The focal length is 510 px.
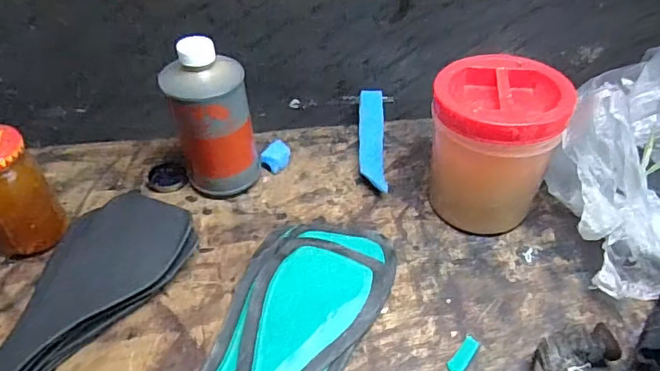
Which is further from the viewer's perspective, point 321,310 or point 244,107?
point 244,107

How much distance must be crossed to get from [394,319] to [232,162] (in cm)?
23.2

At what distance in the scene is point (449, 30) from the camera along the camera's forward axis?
0.61m

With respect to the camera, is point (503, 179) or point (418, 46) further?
point (418, 46)

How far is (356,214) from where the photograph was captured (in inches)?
21.02

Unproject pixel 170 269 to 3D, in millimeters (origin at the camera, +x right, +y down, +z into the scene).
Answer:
(-134, 74, 459)

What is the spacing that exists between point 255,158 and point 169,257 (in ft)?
0.49

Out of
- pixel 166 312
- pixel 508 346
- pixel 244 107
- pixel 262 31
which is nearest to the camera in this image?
pixel 508 346

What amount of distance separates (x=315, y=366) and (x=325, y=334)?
0.03 m

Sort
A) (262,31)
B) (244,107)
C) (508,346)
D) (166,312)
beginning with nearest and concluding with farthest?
(508,346)
(166,312)
(244,107)
(262,31)

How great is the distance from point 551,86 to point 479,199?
122mm

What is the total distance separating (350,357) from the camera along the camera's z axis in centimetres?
41.3

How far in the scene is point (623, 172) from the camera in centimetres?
42.5

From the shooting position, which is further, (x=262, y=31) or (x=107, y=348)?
(x=262, y=31)

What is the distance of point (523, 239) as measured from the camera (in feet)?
1.63

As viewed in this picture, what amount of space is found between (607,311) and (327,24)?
0.43 m

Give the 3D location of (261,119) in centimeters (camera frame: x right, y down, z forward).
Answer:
(-8.5, -8.4, 69.6)

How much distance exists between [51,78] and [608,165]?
2.001ft

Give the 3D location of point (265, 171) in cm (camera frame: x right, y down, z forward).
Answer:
(-6.8, -1.4, 58.6)

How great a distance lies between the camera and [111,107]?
67.1cm

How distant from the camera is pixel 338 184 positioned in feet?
1.86

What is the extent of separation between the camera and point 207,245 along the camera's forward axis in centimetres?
51.3

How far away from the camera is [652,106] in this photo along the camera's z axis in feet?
1.86
